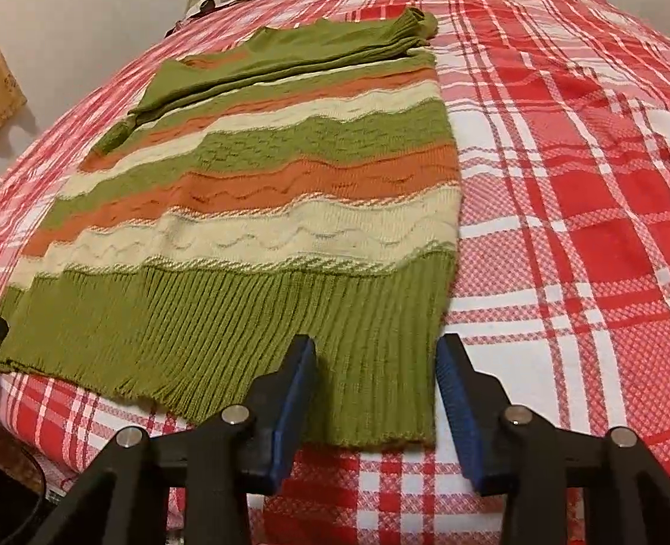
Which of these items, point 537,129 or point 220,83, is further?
point 220,83

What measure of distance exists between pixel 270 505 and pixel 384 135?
197 millimetres

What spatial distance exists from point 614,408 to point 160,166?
320 mm

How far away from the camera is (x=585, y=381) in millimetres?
99

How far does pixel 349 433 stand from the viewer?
114mm

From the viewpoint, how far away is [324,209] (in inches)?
6.97

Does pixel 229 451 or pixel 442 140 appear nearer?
pixel 229 451

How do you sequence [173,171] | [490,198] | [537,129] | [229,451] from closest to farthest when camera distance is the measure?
[229,451] < [490,198] < [537,129] < [173,171]

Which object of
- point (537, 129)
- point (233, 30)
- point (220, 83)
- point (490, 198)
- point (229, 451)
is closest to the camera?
point (229, 451)

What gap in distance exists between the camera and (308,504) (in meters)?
0.11

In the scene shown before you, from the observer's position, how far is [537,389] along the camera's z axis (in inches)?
4.09

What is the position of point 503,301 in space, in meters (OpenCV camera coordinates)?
(0.063, 0.012, 0.129)

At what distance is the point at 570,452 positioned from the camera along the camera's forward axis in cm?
6.0

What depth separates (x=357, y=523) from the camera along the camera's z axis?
9.9cm

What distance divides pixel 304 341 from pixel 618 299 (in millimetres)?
119

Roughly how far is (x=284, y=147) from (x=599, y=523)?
9.27 inches

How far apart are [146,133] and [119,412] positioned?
0.32 m

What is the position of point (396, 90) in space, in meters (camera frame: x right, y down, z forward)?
(0.043, -0.132, 0.242)

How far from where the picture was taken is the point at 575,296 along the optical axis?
12.0 centimetres

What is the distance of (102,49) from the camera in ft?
5.19

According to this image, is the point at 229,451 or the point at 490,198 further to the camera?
the point at 490,198

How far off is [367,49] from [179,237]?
26.8cm

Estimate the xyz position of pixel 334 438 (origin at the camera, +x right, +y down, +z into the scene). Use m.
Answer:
(-0.001, 0.056, 0.114)
